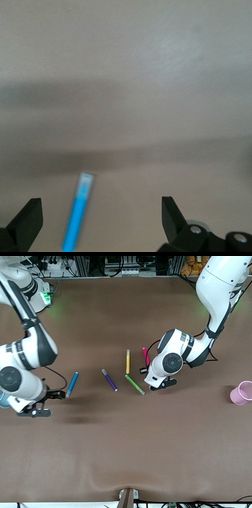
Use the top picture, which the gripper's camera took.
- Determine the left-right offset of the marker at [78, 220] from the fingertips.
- 3.9 centimetres left.
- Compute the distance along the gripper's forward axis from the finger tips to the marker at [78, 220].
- 10.5 centimetres more.
